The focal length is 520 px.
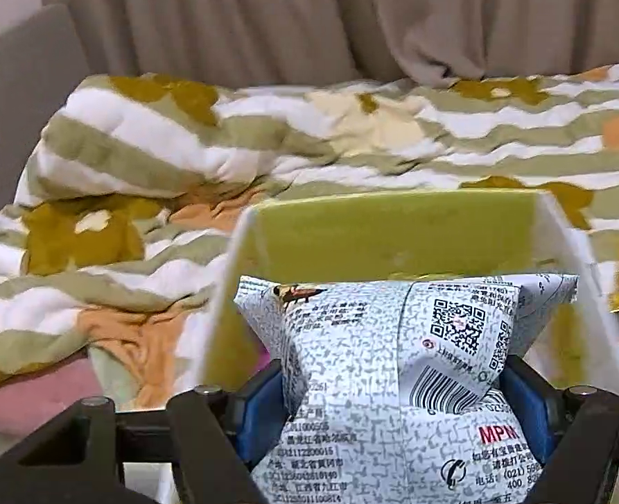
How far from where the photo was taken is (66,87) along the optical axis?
4.358ft

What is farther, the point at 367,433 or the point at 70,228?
the point at 70,228

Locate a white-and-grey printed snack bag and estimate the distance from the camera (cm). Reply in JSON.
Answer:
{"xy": [403, 361], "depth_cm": 11.4}

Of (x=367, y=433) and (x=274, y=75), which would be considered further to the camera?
(x=274, y=75)

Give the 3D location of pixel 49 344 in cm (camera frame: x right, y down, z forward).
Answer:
(-38.3, 13.1, 67.8)

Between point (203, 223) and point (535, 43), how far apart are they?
1.03 meters

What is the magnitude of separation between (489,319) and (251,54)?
152.3 centimetres

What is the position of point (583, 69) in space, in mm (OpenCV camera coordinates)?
(801, -553, 1319)

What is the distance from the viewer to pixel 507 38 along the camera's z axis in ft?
4.15

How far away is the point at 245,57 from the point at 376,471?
1.55 metres

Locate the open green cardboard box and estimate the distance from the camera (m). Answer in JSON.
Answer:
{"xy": [396, 232], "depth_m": 0.435}

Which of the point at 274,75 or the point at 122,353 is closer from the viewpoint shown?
the point at 122,353

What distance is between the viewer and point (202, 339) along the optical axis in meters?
0.33

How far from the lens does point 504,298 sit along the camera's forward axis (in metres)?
0.12

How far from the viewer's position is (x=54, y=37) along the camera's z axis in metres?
1.26

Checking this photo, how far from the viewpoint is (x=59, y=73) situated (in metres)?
1.29

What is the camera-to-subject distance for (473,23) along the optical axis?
1.25 m

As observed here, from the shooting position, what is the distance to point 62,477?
69 mm

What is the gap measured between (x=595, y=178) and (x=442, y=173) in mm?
301
